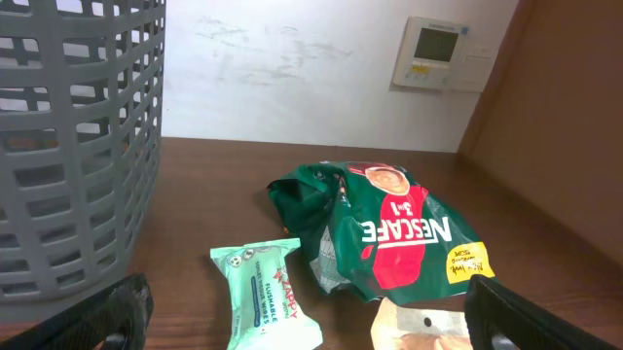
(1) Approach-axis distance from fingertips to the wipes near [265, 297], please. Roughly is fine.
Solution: Roughly 4 in.
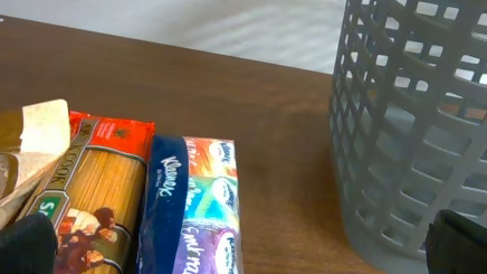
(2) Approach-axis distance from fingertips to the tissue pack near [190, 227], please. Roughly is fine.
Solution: Roughly 4 in.
